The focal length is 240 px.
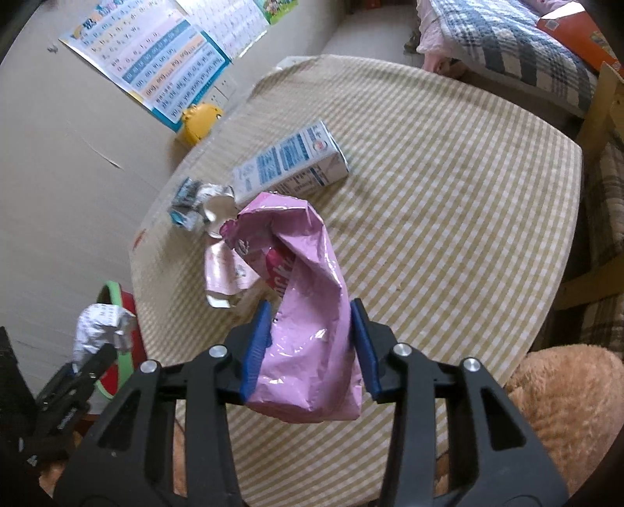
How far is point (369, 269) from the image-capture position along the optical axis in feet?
0.61

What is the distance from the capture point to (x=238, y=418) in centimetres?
18.4

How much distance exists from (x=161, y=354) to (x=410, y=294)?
309 mm

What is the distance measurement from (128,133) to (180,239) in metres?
0.49

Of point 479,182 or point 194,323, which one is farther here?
point 194,323

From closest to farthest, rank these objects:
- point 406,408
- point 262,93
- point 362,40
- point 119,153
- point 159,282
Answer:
1. point 406,408
2. point 159,282
3. point 262,93
4. point 119,153
5. point 362,40

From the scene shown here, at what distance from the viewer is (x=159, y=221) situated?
0.36 metres

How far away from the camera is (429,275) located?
164 mm

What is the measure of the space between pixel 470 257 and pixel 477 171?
0.269ft

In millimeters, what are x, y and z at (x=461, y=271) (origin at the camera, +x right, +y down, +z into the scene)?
(113, 20, 153)

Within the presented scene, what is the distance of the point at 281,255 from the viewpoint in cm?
13.6

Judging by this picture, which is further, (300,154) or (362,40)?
(362,40)

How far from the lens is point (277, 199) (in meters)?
0.14

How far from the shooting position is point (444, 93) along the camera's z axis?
0.21m

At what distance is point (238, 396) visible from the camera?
0.207 ft

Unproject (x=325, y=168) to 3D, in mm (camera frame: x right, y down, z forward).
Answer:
(14, -69, 210)

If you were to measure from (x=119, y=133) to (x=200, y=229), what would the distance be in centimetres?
52.0
